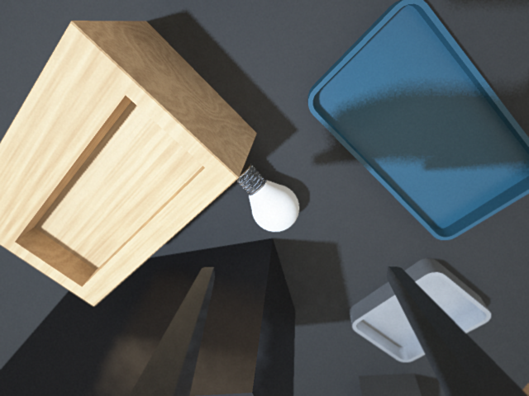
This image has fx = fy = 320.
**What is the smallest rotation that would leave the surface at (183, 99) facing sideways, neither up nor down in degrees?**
roughly 0 degrees

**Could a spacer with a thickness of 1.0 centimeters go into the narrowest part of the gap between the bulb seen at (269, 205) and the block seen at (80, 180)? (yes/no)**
no

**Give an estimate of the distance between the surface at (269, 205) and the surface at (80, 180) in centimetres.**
roughly 8.5 centimeters

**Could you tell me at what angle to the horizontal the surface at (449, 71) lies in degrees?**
roughly 0 degrees

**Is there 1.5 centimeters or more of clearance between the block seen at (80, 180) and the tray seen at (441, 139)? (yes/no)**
yes

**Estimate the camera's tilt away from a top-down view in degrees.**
roughly 30 degrees

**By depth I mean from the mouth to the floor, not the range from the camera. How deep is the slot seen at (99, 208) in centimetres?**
roughly 1.2 centimeters

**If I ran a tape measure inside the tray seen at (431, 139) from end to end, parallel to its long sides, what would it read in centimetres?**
roughly 10.5 centimeters

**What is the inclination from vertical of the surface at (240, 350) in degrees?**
roughly 0 degrees

